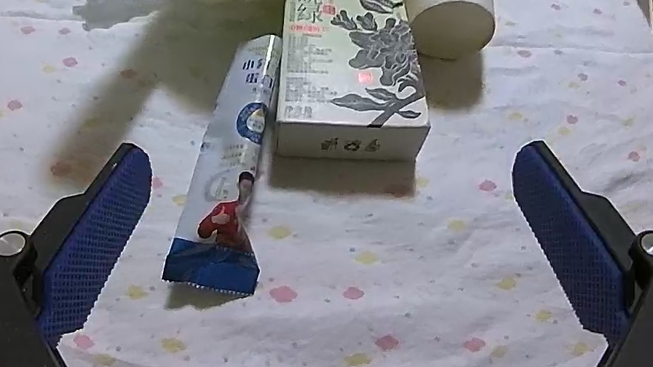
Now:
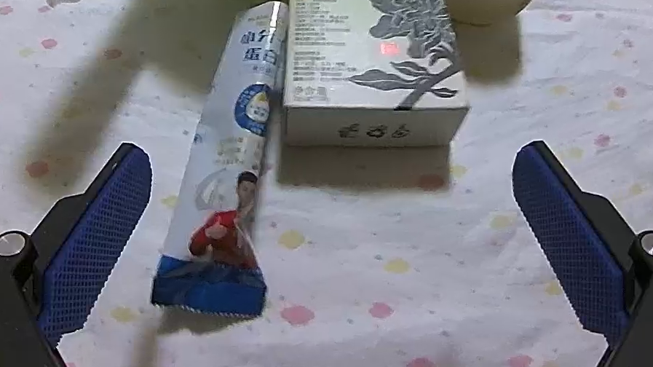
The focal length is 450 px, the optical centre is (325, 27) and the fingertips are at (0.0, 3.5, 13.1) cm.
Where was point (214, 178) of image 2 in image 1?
[219, 177]
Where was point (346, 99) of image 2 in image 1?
[327, 117]
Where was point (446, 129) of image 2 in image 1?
[411, 145]
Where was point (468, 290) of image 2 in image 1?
[427, 280]
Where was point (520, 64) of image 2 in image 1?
[481, 93]
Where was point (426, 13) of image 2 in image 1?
[398, 48]
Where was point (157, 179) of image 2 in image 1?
[166, 182]
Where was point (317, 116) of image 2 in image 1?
[303, 130]
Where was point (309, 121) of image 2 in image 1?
[296, 134]
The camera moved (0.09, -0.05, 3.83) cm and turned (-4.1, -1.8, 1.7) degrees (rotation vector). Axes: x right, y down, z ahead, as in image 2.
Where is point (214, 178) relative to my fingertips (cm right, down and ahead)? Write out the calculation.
Match in image 1: (219, 177)
Lens distortion: small
Corrected for the turn = (219, 177) rotated by (4.1, 1.8, -1.7) degrees = (240, 144)
Shift in y = 144 - 178 = -34 px
Pixels from centre = 144 - 27 = 117 px
Depth = (focal length · move down - pixels from centre · move ahead) / shift = (450 · (-0.05) - 117 · 3.83) / (-34) = (-22.5 - 448.11) / (-34) = -470.61 / (-34) = 13.8 cm
Right of the camera ≈ -3.6 cm
Down from the camera ≈ 5.0 cm
From the fingertips = (right, down, depth) - fingertips = (-3.6, 5.0, 13.8) - (0.0, 3.5, 13.1) = (-3.6, 1.5, 0.7) cm
Between the fingers? maybe
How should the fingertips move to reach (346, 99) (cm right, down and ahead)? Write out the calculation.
Match in image 1: (327, 117)
Lens distortion: small
Corrected for the turn = (327, 117) rotated by (4.1, 1.8, -1.7) degrees = (343, 84)
Shift in y = 84 - 99 = -15 px
Pixels from centre = 84 - 27 = 57 px
Depth = (focal length · move down - pixels from centre · move ahead) / shift = (450 · (-0.05) - 57 · 3.83) / (-15) = (-22.5 - 218.31) / (-15) = -240.81 / (-15) = 16.1 cm
Right of the camera = (x - centre x) · depth / focal length = (346 - 325) · 16.1 / 450 = 0.8 cm
Down from the camera = (y - centre y) · depth / focal length = (99 - 27) · 16.1 / 450 = 2.6 cm
From the fingertips = (right, down, depth) - fingertips = (0.8, 2.6, 16.1) - (0.0, 3.5, 13.1) = (0.8, -0.9, 3.0) cm
Between the fingers? no
